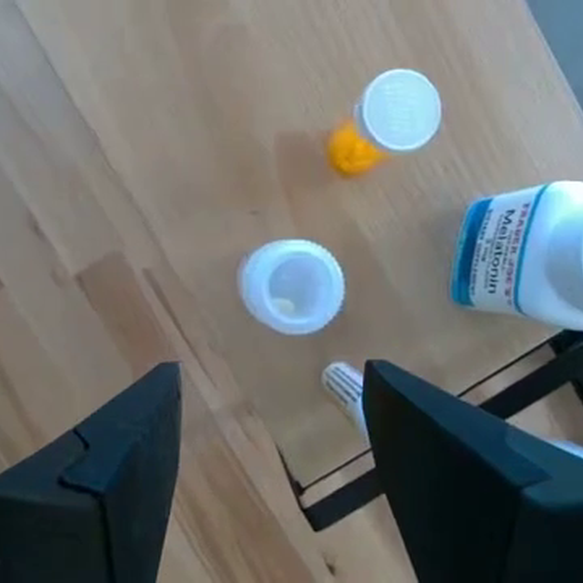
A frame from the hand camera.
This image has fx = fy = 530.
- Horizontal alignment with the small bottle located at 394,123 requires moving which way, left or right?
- That's right.
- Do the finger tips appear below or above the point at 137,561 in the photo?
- In the photo, the finger tips are above the point at 137,561.
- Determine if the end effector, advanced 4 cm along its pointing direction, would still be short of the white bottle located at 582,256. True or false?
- true
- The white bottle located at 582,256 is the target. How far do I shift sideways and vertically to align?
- Roughly 9.3 cm right and 1.2 cm up.
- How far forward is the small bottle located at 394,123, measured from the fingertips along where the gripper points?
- Roughly 8.3 cm.
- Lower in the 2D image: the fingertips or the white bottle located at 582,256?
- The fingertips are lower in the 2D image.
